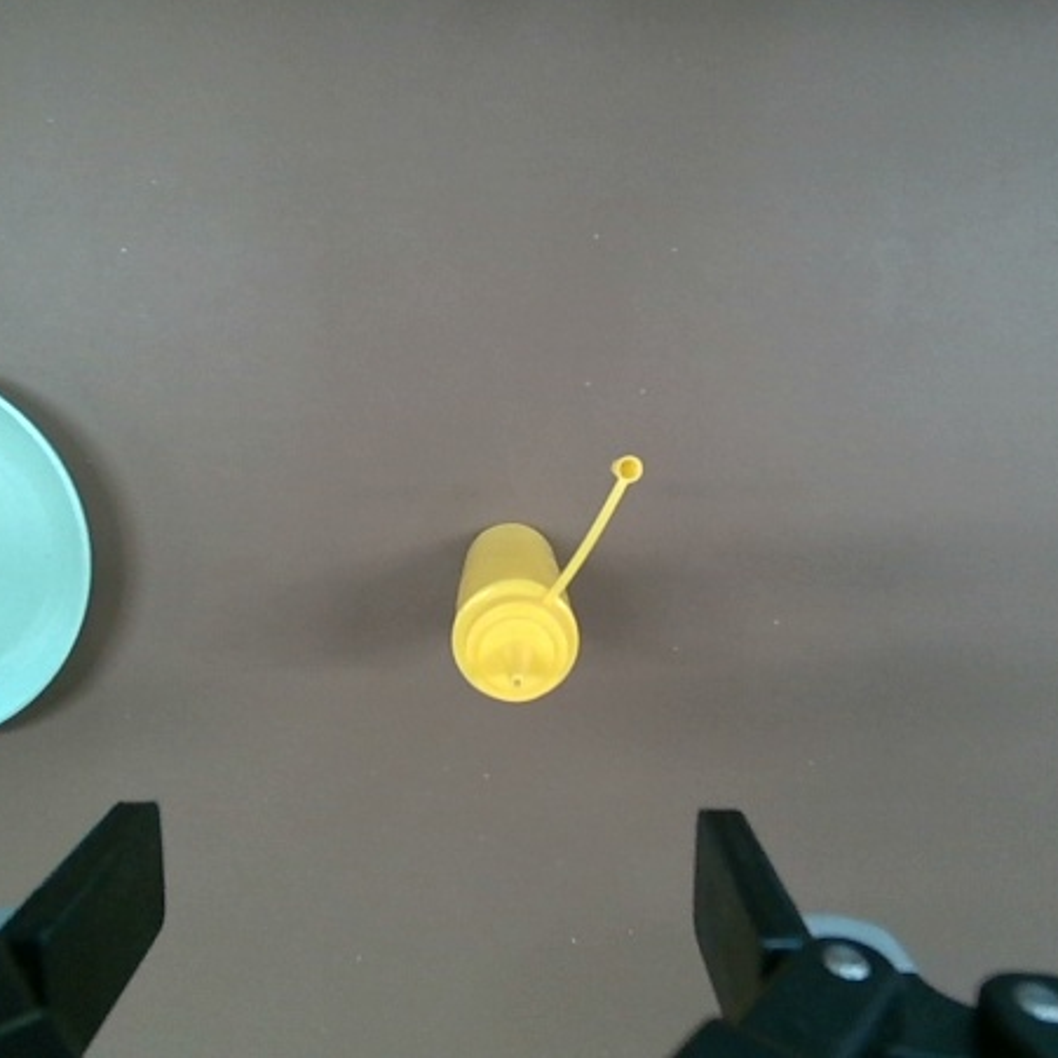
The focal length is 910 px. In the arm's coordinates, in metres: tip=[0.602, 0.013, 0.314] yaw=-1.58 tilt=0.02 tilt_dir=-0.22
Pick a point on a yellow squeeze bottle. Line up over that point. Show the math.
Yellow squeeze bottle: pixel (517, 636)
Where the gripper would land: (463, 608)
Error right in the picture ~ 0.019 m
Error up in the picture ~ -0.007 m
Picture right, in the arm's axes = (cos(yaw), sin(yaw)) = (cos(-1.58), sin(-1.58)) = (-0.009, -1.000)
Picture up, in the arm's axes = (-sin(yaw), cos(yaw)) = (1.000, -0.009)
Move = error right * picture right + error up * picture up = 0.019 * (-0.009, -1.000) + (-0.007) * (1.000, -0.009) = (-0.007, -0.019) m
New position = tip + move = (0.602, 0.013) + (-0.007, -0.019) = (0.595, -0.006) m
Distance to move = sqrt((-0.007)**2 + (-0.019)**2) = 0.02025 m
Lined up already (within 0.02 m)? 0.02025 >= 0.02, so no
